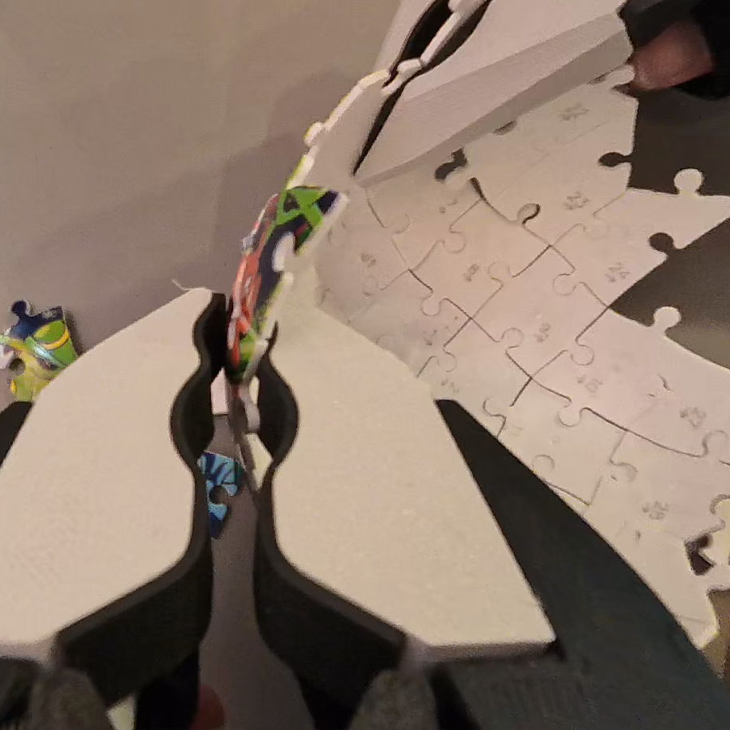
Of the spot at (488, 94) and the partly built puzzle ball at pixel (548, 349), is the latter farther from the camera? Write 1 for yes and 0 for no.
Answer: 1
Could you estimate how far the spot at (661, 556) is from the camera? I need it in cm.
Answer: About 16.8 centimeters from the camera.
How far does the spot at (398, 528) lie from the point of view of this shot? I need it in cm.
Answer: Maybe 7.8 centimeters.
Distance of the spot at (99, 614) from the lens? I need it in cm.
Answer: Roughly 6.2 centimeters.
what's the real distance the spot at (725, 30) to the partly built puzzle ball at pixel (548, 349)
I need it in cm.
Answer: Estimated: 7.9 centimeters.
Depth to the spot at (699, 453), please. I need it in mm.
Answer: That's 173 millimeters.
